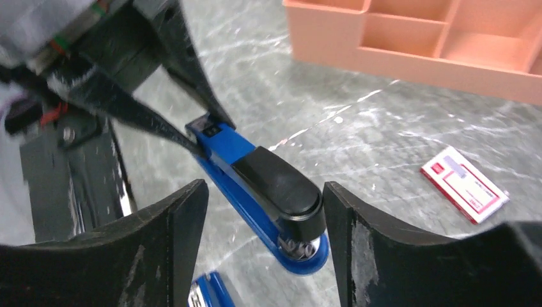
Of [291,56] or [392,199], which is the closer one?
[392,199]

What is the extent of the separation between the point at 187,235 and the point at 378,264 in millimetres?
78

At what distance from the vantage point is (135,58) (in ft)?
0.574

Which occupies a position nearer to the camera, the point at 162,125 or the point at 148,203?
the point at 162,125

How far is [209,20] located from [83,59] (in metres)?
0.329

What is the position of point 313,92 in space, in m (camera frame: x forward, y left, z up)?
(0.342, -0.046, 0.074)

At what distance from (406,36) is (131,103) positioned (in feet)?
0.928

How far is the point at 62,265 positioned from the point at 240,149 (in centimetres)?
14.1

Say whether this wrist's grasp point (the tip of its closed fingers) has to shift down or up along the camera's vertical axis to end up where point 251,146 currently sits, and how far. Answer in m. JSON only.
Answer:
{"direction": "up", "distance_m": 0.022}

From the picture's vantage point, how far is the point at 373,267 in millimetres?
75

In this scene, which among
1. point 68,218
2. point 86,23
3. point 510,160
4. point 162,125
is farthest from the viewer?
point 68,218

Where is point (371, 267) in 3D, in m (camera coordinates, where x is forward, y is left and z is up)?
(0.077, -0.027, -0.032)

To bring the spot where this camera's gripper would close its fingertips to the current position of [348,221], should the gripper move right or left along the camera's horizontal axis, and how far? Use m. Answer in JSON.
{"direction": "right", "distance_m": 0.032}

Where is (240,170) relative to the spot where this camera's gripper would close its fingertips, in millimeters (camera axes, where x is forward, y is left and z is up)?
(24, 16, 7)

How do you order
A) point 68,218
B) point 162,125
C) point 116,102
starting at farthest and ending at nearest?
point 68,218 > point 162,125 > point 116,102

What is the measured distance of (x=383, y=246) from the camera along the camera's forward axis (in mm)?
68

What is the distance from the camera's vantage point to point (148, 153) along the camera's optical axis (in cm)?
34.7

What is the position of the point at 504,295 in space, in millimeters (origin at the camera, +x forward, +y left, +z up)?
(37, -31, -19)

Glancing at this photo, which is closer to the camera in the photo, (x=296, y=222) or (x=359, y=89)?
(x=296, y=222)

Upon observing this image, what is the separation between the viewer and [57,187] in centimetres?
34.1

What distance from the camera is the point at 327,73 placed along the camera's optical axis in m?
0.349

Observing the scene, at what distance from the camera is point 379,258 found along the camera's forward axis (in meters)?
0.071

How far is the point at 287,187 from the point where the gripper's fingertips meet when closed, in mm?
14

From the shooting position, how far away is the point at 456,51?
30.4 centimetres

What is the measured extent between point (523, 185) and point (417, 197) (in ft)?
0.322

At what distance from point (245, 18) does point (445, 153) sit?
0.323 metres

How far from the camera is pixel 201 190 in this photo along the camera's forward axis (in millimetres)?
141
